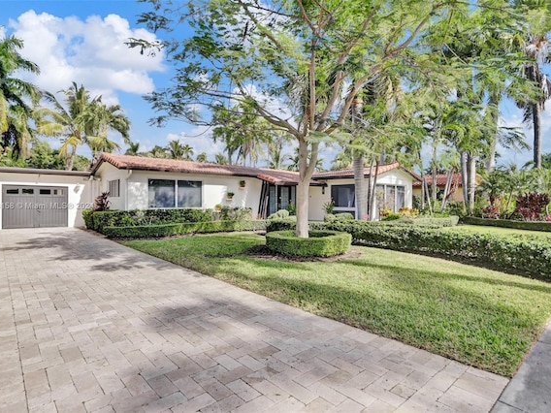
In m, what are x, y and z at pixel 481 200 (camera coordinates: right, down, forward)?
(13.07, -0.40, 20.43)

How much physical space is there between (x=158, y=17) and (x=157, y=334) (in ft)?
23.0

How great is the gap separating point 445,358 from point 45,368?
407 centimetres

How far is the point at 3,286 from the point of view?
626cm

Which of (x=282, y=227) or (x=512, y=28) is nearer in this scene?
(x=512, y=28)

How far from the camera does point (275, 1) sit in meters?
7.55

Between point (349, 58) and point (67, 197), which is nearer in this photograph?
point (349, 58)

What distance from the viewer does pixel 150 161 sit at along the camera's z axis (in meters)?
15.8

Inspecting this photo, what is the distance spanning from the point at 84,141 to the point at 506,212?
1238 inches

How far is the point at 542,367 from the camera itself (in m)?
3.22

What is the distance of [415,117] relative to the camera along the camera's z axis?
10.9m

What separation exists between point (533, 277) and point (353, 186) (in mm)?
12145

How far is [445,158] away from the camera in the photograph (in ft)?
29.4

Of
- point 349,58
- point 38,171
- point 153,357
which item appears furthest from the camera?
point 38,171

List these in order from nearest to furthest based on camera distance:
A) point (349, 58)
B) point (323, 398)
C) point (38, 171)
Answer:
point (323, 398)
point (349, 58)
point (38, 171)

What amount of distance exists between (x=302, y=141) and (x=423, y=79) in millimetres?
3483

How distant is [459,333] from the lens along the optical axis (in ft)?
13.0

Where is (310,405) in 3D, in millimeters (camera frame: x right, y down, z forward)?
(285, 1601, 2612)

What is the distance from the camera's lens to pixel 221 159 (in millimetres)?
42360

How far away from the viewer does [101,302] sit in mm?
5246

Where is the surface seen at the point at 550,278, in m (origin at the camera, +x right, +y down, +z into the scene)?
(5.79, 1.52, 6.76)

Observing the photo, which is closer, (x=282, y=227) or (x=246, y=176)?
(x=282, y=227)

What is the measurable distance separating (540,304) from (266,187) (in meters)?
14.5
